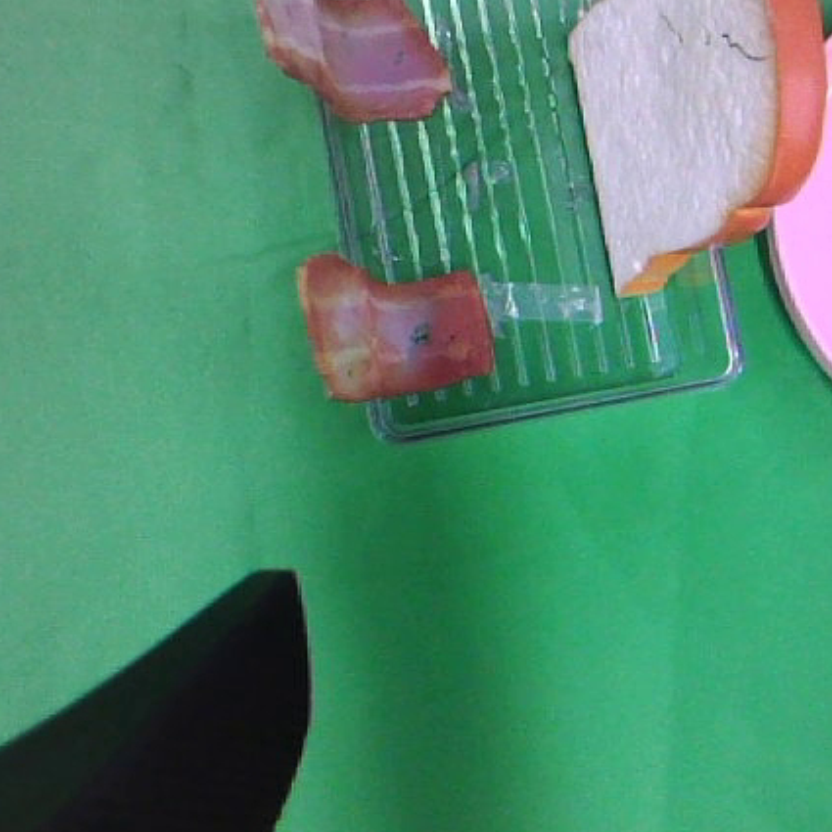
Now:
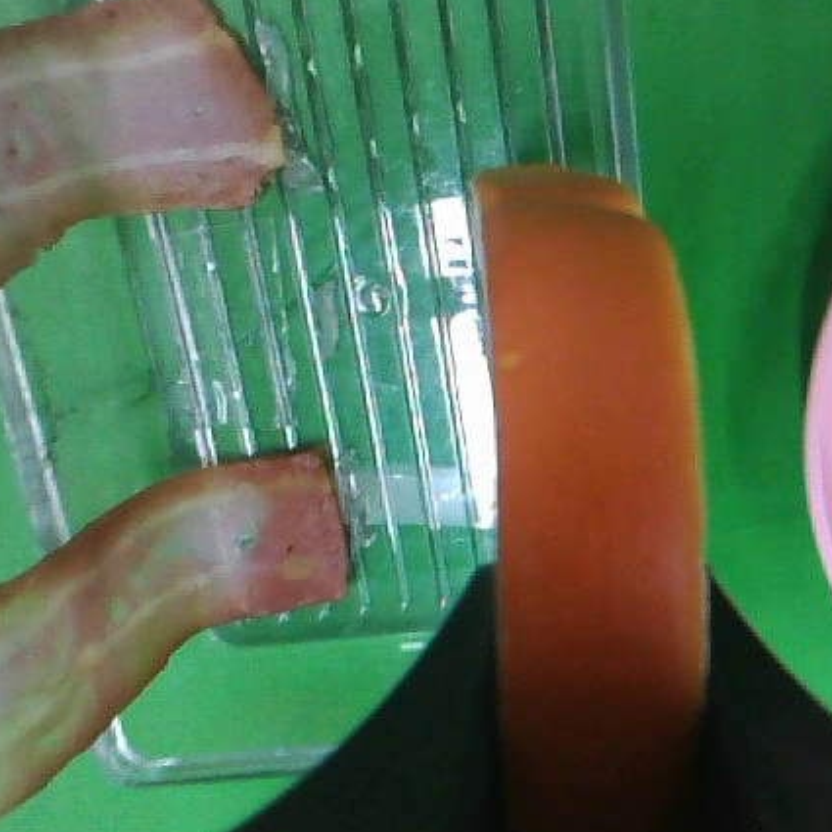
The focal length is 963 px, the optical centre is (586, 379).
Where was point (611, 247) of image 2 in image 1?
moved
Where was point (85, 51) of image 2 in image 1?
[341, 20]
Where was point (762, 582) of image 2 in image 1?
[747, 352]
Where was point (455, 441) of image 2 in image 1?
[553, 266]
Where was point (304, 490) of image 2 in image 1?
[462, 296]
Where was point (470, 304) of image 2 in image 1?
[559, 178]
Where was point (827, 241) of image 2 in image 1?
hidden
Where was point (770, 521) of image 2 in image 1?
[746, 311]
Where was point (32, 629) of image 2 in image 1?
[364, 296]
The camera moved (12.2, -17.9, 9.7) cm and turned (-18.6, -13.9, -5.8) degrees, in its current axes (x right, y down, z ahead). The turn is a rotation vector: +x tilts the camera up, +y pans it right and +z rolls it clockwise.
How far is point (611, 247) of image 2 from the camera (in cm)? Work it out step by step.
In image 1: it moved, so can't triangulate
Depth by eye: about 8.7 cm
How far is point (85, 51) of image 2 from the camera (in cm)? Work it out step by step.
In image 1: (341, 20)
Lens distortion: small
With the camera's turn undone = (341, 20) rotated by (18.6, 13.9, 5.8) degrees = (618, -400)
Parallax in x = 618 - 85 = 533 px
Pixels from centre = 618 - 586 = 32 px
Depth = (focal length * move right - pixels from centre * move ahead) / parallax = (963 * 12.2 - 32 * 9.7) / 533 = (11748.6 - 310.4) / 533 = 11438.2 / 533 = 21.5 cm
